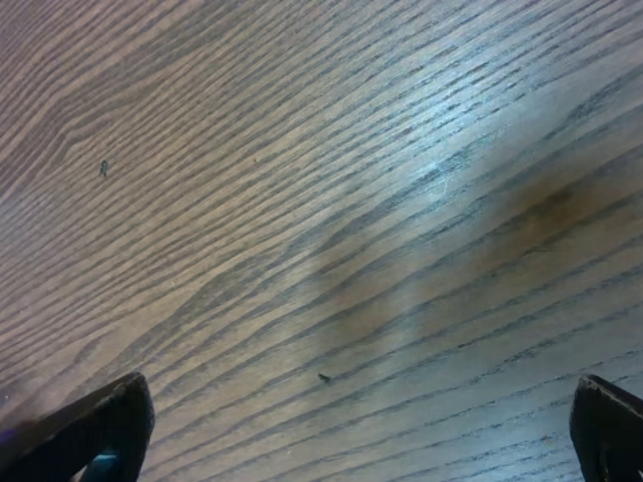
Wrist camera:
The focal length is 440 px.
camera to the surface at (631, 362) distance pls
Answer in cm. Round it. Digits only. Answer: 13
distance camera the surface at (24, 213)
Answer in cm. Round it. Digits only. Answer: 22
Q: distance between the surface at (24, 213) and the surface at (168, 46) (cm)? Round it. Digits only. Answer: 11
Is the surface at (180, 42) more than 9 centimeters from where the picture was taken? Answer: yes
